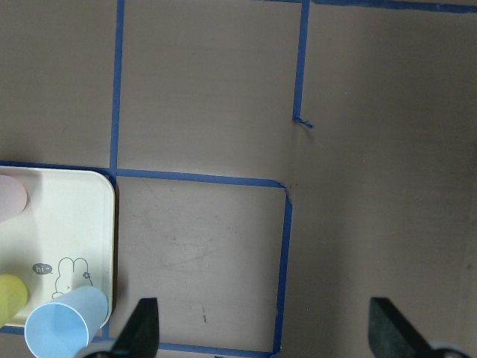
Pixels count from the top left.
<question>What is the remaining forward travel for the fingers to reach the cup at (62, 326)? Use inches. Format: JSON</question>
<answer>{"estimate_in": 10.8}</answer>
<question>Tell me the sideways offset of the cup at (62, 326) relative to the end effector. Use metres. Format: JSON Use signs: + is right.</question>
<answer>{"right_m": -0.249}</answer>
